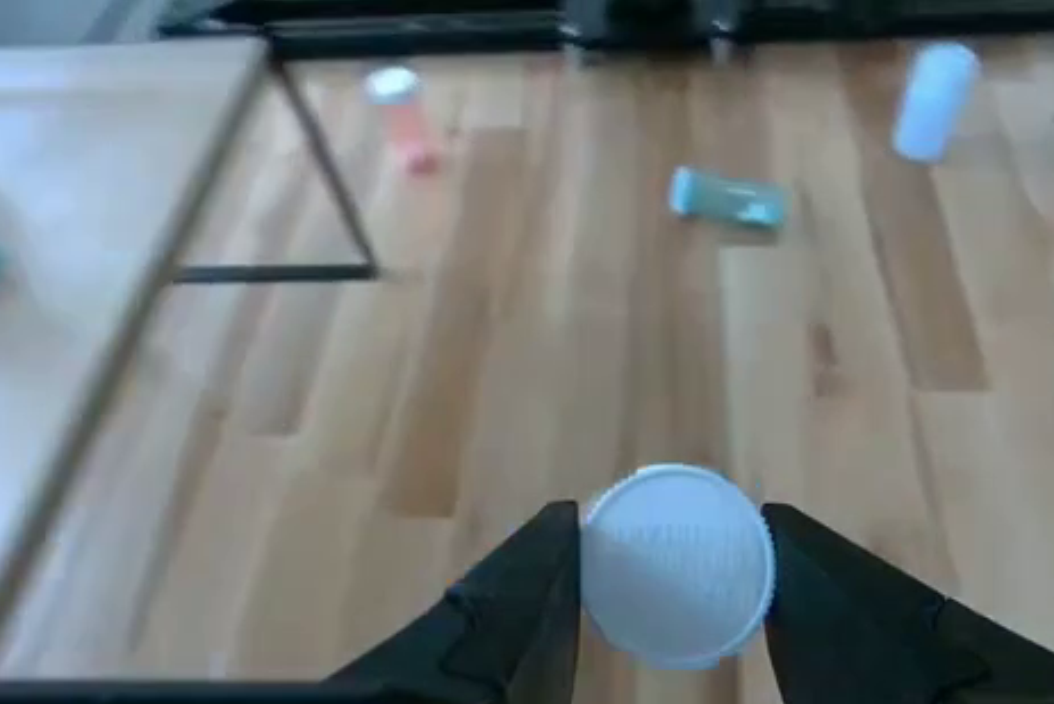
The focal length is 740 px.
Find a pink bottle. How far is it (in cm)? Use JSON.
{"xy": [390, 83], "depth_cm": 43.5}
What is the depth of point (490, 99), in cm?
51.5
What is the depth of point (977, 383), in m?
0.366
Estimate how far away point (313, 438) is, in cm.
37.5
